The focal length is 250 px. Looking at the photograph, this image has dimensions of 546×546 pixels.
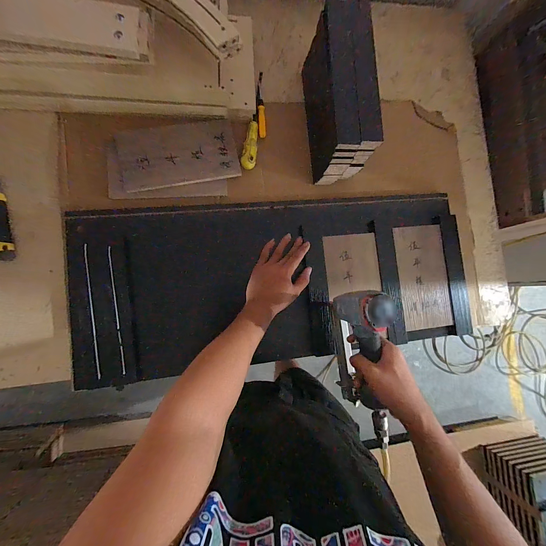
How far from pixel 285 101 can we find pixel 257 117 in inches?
3.98

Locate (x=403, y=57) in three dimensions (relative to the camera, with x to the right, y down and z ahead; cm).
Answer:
(35.3, -58.3, 68.6)

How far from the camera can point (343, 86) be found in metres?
0.48

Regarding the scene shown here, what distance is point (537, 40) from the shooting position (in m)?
0.77

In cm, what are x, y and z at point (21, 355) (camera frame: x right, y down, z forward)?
(-52.2, 17.2, 52.6)

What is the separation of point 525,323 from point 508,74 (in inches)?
60.16

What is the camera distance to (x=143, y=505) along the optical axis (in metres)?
0.20

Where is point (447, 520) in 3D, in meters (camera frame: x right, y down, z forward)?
(0.233, 0.331, 0.339)

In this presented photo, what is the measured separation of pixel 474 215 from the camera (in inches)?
27.08

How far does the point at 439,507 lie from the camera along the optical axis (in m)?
0.35

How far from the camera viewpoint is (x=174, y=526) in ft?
0.64

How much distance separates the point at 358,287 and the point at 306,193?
26.9cm

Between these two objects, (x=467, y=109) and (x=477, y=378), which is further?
(x=477, y=378)

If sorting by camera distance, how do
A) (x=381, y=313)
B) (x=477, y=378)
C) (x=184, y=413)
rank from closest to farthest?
(x=184, y=413) < (x=381, y=313) < (x=477, y=378)

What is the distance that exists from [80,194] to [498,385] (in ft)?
7.52

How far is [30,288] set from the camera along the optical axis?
1.768 ft

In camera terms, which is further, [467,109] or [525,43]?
[525,43]

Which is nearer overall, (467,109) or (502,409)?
(467,109)

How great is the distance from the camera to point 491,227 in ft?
2.27

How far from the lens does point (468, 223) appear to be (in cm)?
67.5

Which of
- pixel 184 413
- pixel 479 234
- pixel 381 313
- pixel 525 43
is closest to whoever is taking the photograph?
pixel 184 413

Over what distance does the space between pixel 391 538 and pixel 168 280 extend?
1.736 ft

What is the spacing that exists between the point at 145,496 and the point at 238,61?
0.75 metres
